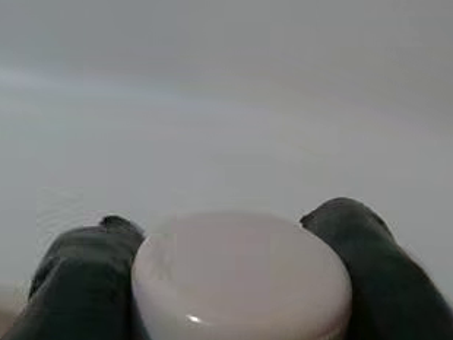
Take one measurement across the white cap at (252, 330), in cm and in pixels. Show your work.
True size ≈ 2.5 cm
Endpoints: (136, 330), (344, 330)
Size in the image = 344 − 136 = 208 px
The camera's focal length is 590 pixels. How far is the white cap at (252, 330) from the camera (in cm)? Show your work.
Depth = focal length × true size ÷ size in the image = 590 × 2.5 ÷ 208 = 7.1 cm
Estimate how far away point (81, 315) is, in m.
0.067
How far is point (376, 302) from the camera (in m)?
0.071
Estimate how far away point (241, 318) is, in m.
0.066
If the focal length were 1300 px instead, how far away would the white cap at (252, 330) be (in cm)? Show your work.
Depth = focal length × true size ÷ size in the image = 1300 × 2.5 ÷ 208 = 15.6 cm
